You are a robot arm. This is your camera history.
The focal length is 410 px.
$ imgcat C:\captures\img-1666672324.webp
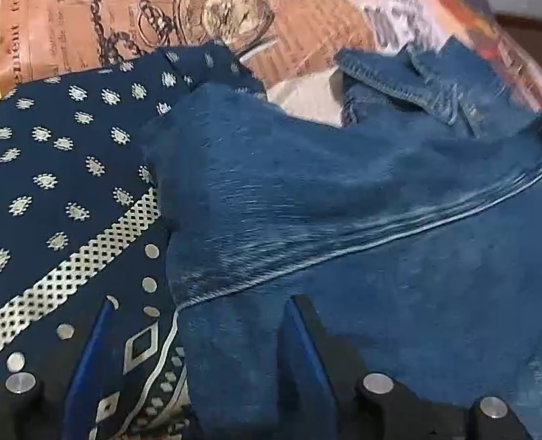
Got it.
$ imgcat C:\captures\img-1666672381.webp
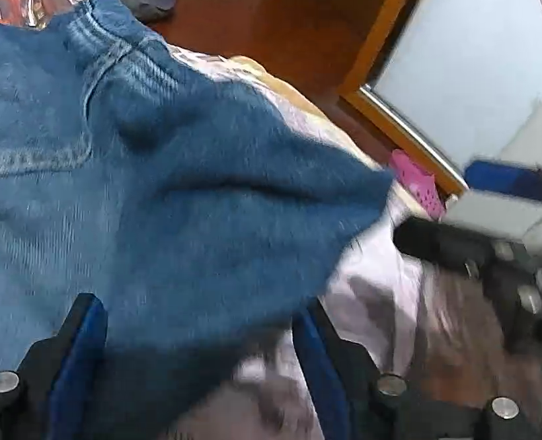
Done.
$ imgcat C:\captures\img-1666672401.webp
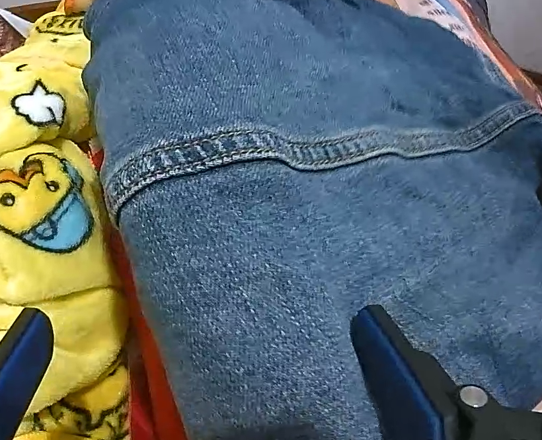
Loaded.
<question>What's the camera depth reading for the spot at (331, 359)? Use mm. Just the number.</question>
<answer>94</answer>
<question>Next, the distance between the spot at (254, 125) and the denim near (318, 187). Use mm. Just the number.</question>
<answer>29</answer>
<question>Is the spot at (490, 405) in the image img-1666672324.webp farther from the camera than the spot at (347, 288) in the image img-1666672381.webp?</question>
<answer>No.</answer>
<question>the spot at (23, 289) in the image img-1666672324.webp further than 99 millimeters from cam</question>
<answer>Yes.</answer>
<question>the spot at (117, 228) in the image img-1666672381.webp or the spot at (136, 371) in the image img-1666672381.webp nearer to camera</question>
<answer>spot at (136, 371) in the image img-1666672381.webp</answer>
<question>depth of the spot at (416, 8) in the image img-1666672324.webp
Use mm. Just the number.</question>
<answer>438</answer>
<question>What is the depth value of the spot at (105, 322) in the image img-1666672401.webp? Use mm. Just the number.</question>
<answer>211</answer>
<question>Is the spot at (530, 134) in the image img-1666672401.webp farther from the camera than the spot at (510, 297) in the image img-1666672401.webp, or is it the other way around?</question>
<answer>spot at (530, 134) in the image img-1666672401.webp</answer>
